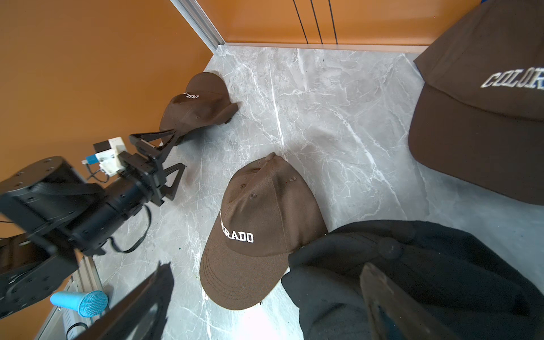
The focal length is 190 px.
[request] For alignment with the brown COLORADO cap located at column 476, row 136, is a left correction of the hand required? Answer in JSON.
[reply] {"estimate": false}
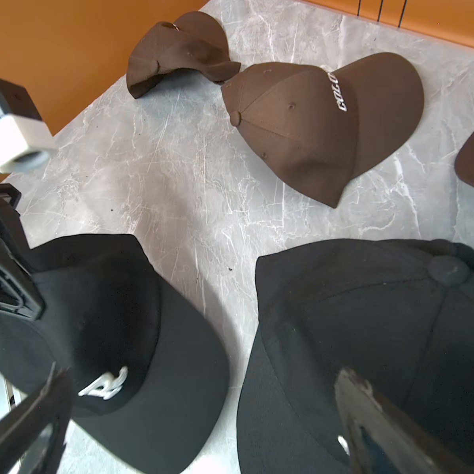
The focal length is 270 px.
[request] For alignment with the black cap located at column 118, row 330, is a left correction of the hand required? Answer in JSON.
[reply] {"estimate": true}
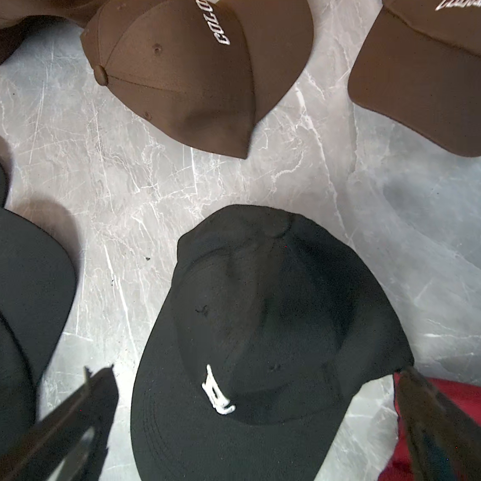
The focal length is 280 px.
[request] For alignment with the brown cap located at column 201, row 64, is a left correction of the hand required? Answer in JSON.
[reply] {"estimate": true}
